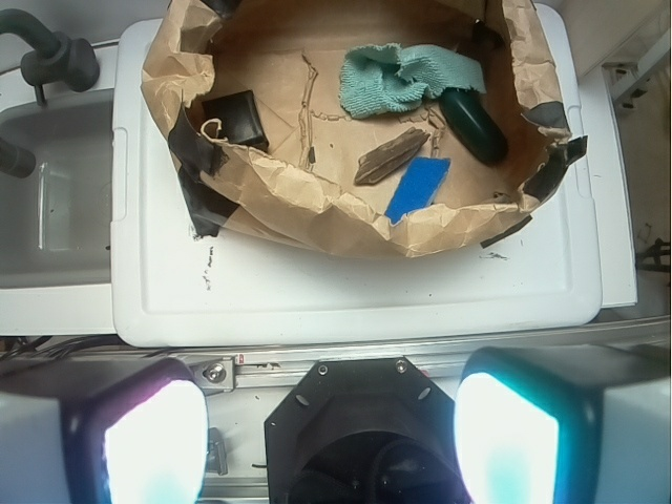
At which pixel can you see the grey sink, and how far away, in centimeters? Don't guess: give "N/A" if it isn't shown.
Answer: 53,201, 31 cm
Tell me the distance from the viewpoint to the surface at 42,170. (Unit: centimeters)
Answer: ~31 cm
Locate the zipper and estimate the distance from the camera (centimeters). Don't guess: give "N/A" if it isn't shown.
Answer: N/A
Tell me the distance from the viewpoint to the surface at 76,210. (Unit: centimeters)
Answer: ~31 cm
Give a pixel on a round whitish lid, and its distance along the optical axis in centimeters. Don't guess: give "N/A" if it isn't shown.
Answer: N/A
